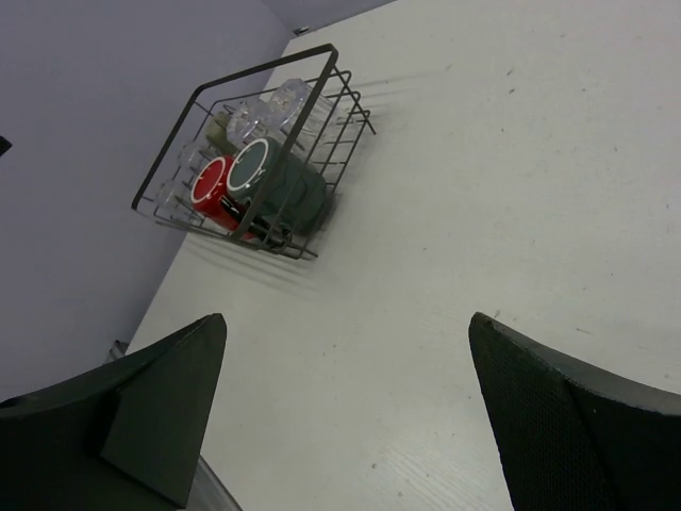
Depth reading at the spot at pixel (296, 114)?
1) 0.46m
2) 1.66m
3) 0.88m
=> 1
From the camera, how far is the spot at pixel (584, 131)?
1) 0.51m
2) 0.34m
3) 0.23m
4) 0.75m
=> 2
When you look at this picture and think about how far things are from the camera, which would you say is nearer, the spot at pixel (370, 307) or the spot at pixel (637, 298)?
1) the spot at pixel (370, 307)
2) the spot at pixel (637, 298)
=> 2
Depth-wise, the spot at pixel (78, 340) or the spot at pixel (231, 181): which comes first?
1) the spot at pixel (78, 340)
2) the spot at pixel (231, 181)
=> 2
the depth at the spot at pixel (603, 132)?
1) 0.33m
2) 0.17m
3) 0.47m
4) 0.23m
=> 1
